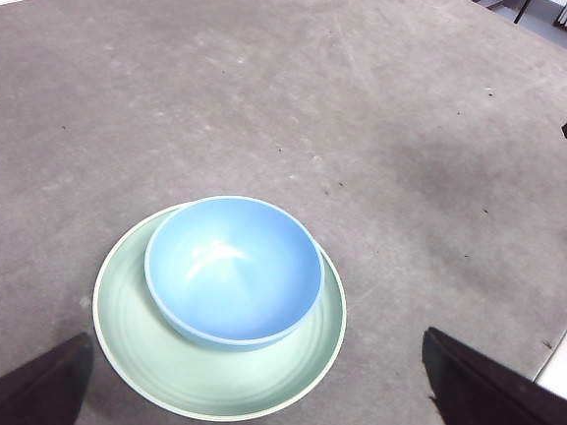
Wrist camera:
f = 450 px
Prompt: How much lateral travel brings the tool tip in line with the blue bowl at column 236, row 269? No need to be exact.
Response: Left by 0.02 m.

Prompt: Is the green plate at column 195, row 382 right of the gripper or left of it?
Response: Left.

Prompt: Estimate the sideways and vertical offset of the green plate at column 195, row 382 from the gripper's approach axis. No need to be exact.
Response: Left by 0.05 m, down by 0.14 m.

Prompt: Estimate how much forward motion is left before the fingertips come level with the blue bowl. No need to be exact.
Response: Roughly 0.26 m.

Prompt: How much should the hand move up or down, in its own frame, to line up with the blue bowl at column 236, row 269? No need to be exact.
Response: Down by 0.10 m.

